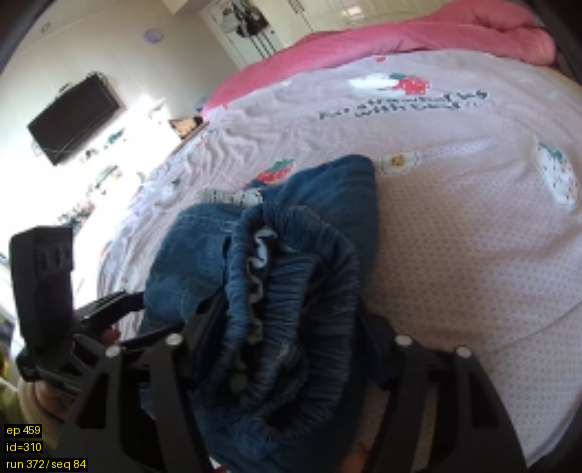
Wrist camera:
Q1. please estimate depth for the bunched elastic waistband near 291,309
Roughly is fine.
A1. About 9 cm.

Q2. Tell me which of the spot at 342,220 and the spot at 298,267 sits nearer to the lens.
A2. The spot at 298,267.

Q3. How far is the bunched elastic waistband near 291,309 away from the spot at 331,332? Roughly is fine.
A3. About 2 cm.

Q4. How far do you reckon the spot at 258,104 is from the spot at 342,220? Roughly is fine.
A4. About 56 cm.

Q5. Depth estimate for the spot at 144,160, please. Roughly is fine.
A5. About 132 cm.

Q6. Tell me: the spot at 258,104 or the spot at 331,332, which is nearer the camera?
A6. The spot at 331,332.

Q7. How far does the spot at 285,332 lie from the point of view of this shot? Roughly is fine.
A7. About 8 cm.

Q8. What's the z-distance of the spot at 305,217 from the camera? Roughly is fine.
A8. About 10 cm.

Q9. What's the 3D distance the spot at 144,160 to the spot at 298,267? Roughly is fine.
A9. About 172 cm.

